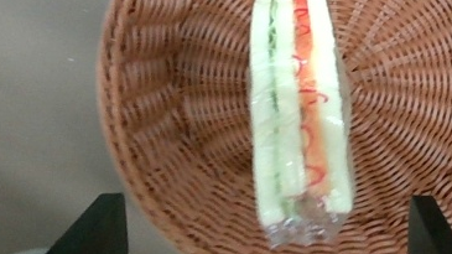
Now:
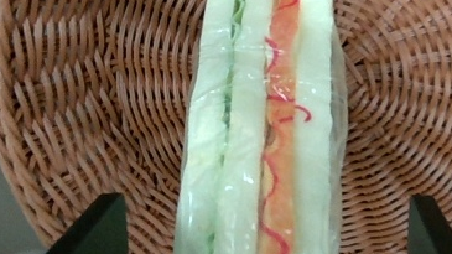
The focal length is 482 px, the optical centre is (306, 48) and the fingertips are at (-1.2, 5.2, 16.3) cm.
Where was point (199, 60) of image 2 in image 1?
[252, 74]
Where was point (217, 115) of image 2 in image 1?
[269, 104]
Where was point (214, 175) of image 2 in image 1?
[274, 138]
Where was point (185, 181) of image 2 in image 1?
[255, 144]
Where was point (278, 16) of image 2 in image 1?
[298, 41]
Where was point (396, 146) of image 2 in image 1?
[388, 126]
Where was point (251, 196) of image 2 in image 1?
[298, 146]
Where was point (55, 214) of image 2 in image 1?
[155, 198]
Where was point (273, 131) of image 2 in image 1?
[305, 110]
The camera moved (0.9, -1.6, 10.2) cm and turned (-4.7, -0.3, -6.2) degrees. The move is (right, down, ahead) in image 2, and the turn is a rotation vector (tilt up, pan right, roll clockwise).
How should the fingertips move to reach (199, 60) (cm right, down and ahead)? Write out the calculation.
Match in image 1: (252, 74)
Lens distortion: small
Without the rotation = (252, 74) rotated by (4.7, 0.3, 6.2) degrees = (254, 29)
Parallax in x = 254 − 199 = 55 px
Pixels from centre = 254 − 306 = -52 px
Depth = (focal length × move right − pixels from centre × move ahead) / parallax = (482 × 0.9 − (-52) × 10.2) / 55 = (433.8 − (-530.4)) / 55 = 964.2 / 55 = 17.5 cm
Right of the camera = (x − centre x) × depth / focal length = (199 − 306) × 17.5 / 482 = -3.9 cm
Down from the camera = (y − centre y) × depth / focal length = (60 − 48) × 17.5 / 482 = 0.4 cm
From the fingertips = (right, down, depth) − fingertips = (-3.9, 0.4, 17.5) − (-1.2, 5.2, 16.3) = (-2.7, -4.8, 1.2) cm
Is that point where the fingertips would close? no
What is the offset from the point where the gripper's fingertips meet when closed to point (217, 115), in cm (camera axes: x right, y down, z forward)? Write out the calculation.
Match in image 1: (269, 104)
Lens distortion: small
Without the rotation = (269, 104) rotated by (4.7, 0.3, 6.2) degrees = (268, 60)
Parallax in y = 60 − 115 = -55 px
Pixels from centre = 60 − 48 = 12 px
Depth = (focal length × move down − pixels from centre × move ahead) / parallax = (482 × (-1.6) − 12 × 10.2) / (-55) = (-771.2 − 122.4) / (-55) = -893.6 / (-55) = 16.2 cm
Right of the camera = (x − centre x) × depth / focal length = (217 − 306) × 16.2 / 482 = -3.0 cm
Down from the camera = (y − centre y) × depth / focal length = (115 − 48) × 16.2 / 482 = 2.3 cm
From the fingertips = (right, down, depth) − fingertips = (-3.0, 2.3, 16.2) − (-1.2, 5.2, 16.3) = (-1.8, -2.9, -0.1) cm
Is that point where the fingertips would close? no
